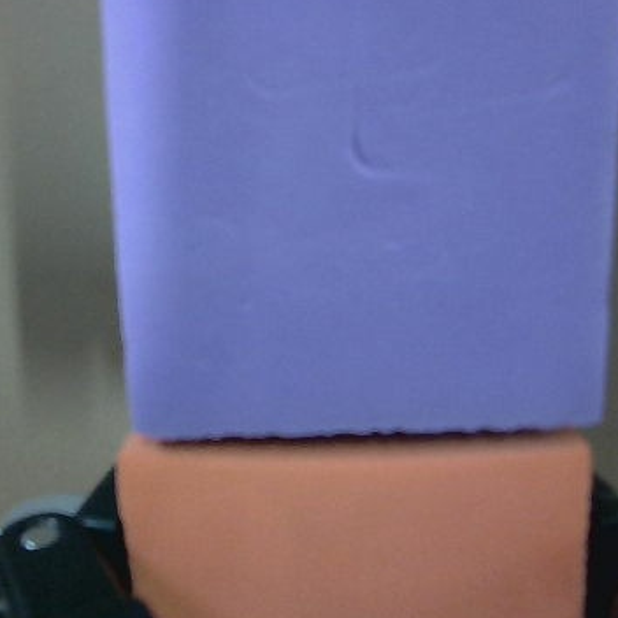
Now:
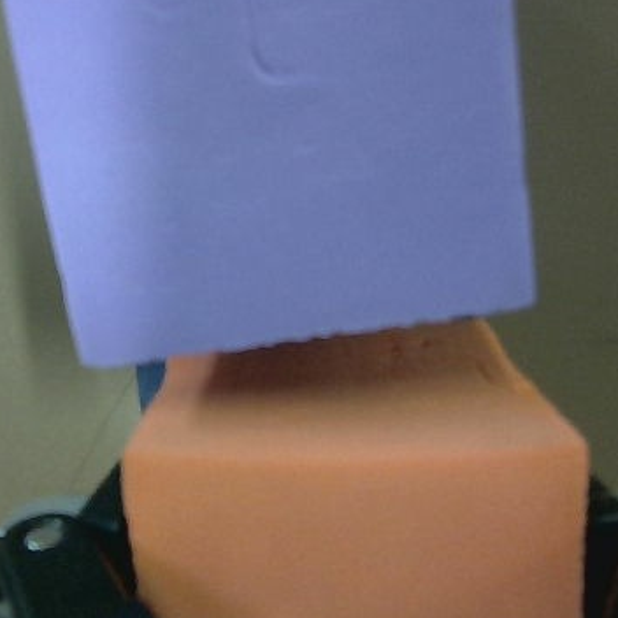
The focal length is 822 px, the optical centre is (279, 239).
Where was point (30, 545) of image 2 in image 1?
on the gripper
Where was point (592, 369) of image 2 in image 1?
[606, 457]
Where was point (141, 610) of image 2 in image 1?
on the gripper
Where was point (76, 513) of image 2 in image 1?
on the gripper
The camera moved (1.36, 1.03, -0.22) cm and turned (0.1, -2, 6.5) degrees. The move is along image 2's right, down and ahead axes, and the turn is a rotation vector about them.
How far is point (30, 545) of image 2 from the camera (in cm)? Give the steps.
Match in image 1: it moves with the camera, so can't triangulate
Depth: about 10.3 cm
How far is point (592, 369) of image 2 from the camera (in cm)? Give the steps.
Match in image 1: (606, 457)
Lens distortion: small
Corrected for the turn = (606, 457) rotated by (-0.1, 2, -6.5) degrees = (663, 421)
Disparity in x = 663 - 592 = 71 px
Pixels from centre = 663 - 279 = 384 px
Depth = (focal length * move right - pixels from centre * move ahead) / disparity = (822 * 1.36 - 384 * (-0.22)) / 71 = (1117.92 - (-84.48)) / 71 = 1202.4 / 71 = 16.9 cm
